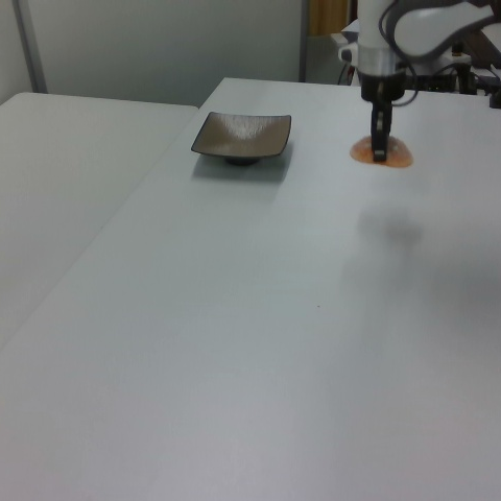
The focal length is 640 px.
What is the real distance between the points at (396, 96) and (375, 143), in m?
0.09
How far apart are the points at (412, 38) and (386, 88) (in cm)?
17.3
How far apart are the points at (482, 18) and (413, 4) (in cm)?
9.6
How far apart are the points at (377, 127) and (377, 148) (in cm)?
7.1
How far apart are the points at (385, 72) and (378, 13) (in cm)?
10.1
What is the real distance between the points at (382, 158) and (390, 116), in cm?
8.4
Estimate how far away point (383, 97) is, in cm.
111.1
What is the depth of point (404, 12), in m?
0.93
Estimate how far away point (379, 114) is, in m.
1.13
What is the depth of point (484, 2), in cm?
87.3
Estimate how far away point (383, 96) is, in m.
1.11
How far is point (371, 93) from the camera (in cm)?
111.7
